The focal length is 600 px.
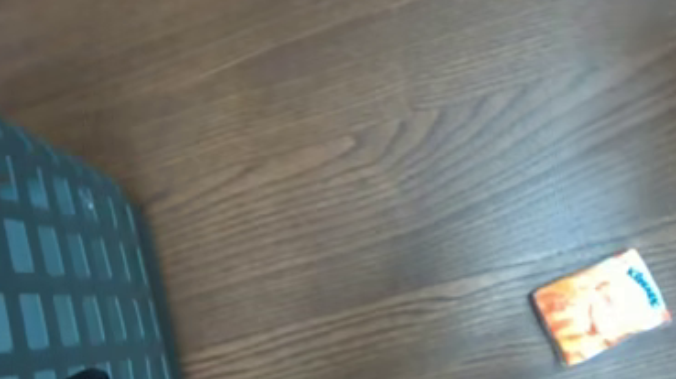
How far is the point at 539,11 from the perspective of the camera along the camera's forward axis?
0.425 meters

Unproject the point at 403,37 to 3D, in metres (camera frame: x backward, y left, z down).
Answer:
(-0.449, -0.051, -0.115)

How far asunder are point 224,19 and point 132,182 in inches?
5.70

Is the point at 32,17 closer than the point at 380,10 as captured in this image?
No

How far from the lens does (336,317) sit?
0.425 metres

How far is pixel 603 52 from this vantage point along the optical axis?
0.408m

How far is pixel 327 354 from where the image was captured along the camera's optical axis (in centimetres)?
42.2

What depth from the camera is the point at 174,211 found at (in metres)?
0.470

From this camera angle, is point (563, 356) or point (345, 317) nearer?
point (563, 356)

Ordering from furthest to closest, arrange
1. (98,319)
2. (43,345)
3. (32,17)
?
1. (32,17)
2. (98,319)
3. (43,345)

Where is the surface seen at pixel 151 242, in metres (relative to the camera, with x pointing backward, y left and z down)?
(-0.467, 0.135, 0.039)

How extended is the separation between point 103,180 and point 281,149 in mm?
120

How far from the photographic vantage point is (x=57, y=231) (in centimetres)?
33.9

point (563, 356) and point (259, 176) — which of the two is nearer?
point (563, 356)

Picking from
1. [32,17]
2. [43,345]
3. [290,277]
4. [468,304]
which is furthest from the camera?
[32,17]

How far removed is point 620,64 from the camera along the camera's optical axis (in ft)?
1.323

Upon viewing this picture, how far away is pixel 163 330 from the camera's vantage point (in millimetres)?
430

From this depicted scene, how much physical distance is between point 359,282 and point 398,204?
62 millimetres

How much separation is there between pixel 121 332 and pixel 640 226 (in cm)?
33.5

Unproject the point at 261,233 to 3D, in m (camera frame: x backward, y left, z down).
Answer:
(-0.450, 0.054, 0.032)

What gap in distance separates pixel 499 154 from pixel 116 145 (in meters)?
0.294

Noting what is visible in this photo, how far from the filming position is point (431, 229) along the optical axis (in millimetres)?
418

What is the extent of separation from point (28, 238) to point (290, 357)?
18.9 cm
